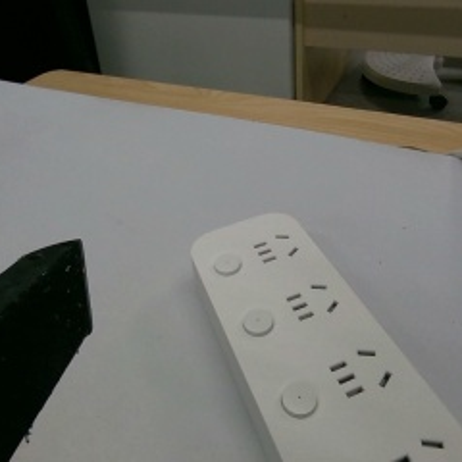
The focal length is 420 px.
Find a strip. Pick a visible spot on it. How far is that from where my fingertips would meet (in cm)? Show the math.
Where the fingertips would meet: pixel (272, 263), depth ≈ 11.2 cm
Strip: pixel (314, 341), depth ≈ 18.8 cm
Ahead = object depth − fingertip depth = 18.8 − 11.2 = 7.6 cm
Right of the fingertips ≈ 2.5 cm
Down from the fingertips ≈ 4.1 cm
Straight-line distance = √(ahead² + right² + down²) = √(7.6² + 2.5² + 4.1²) = 9.0 cm
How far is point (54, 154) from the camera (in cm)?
40.5
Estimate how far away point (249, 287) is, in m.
0.215
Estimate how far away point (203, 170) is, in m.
0.359
